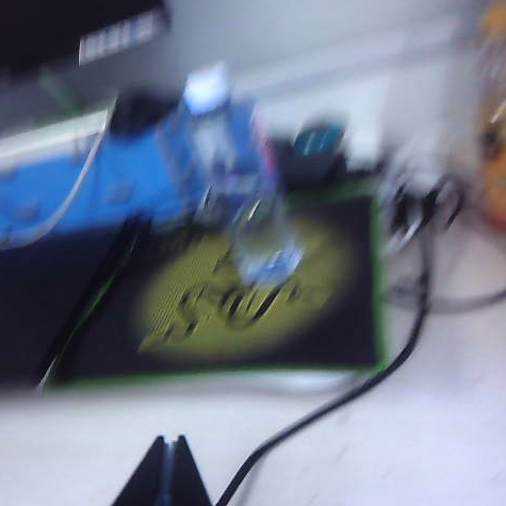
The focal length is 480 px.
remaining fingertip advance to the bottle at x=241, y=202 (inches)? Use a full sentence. The fingertips would draw even with the bottle at x=241, y=202 after a forward move of 11.5 in.
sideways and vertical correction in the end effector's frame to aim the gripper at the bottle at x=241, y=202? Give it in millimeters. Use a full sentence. The sideways and vertical offset from the gripper's axis to the bottle at x=241, y=202 is 24 mm to the right and 91 mm down.
